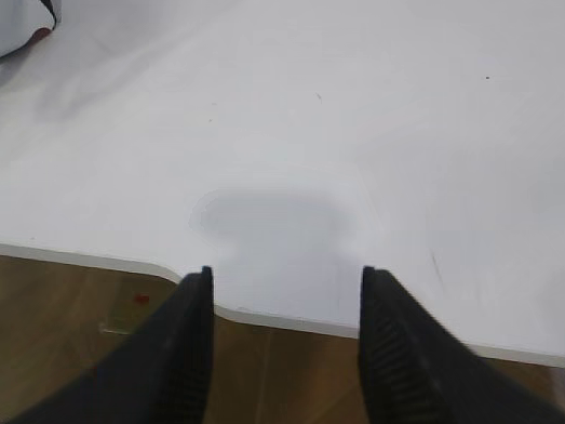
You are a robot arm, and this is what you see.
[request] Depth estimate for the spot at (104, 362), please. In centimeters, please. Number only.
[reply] 8.3
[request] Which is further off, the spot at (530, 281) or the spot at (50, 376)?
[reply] spot at (50, 376)
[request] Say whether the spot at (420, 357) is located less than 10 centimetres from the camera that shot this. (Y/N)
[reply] Y.
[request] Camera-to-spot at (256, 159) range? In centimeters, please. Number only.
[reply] 40.6
